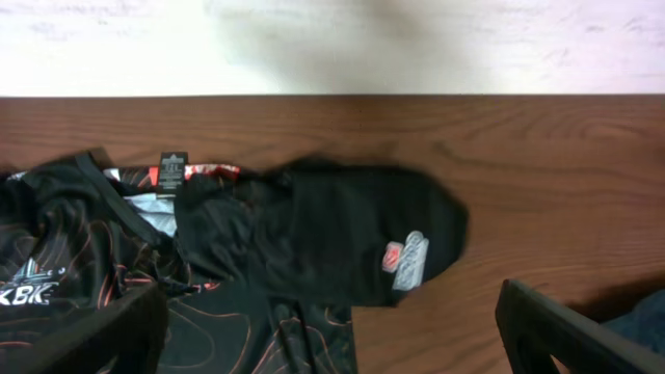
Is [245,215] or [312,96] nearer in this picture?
[245,215]

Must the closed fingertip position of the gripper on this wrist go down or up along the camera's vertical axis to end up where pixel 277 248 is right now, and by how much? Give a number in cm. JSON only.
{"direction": "down", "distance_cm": 3.4}

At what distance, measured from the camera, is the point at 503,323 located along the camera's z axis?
0.093 meters

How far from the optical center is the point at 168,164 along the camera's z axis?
15.31 inches

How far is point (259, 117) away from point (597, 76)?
0.421m

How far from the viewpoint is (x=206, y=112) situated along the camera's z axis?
0.407m

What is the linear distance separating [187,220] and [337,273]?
0.560ft

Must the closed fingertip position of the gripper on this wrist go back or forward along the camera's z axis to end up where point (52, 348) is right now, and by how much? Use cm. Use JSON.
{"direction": "back", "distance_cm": 3.5}

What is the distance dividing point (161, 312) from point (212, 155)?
12.80 inches

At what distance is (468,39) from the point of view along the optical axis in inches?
13.06

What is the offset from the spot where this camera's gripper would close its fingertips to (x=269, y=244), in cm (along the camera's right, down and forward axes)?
(-6.5, 3.0, 27.4)

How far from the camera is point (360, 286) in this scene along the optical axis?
1.200 ft

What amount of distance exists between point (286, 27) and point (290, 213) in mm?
188

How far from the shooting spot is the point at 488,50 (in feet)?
1.152

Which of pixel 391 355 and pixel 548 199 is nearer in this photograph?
pixel 391 355

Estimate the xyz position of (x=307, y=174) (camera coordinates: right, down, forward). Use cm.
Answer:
(-2.6, -1.3, 38.9)

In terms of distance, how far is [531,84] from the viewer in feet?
1.394

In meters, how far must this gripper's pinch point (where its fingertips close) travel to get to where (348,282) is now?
0.280

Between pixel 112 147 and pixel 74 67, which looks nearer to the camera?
pixel 74 67

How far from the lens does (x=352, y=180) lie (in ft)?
1.273

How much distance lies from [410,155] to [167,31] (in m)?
0.290

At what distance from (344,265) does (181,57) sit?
0.273 m

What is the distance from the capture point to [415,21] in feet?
0.993

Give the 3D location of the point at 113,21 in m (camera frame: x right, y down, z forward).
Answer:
(-0.182, -0.139, 0.282)

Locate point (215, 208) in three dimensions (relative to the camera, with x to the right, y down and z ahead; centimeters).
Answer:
(-12.5, 2.5, 37.1)
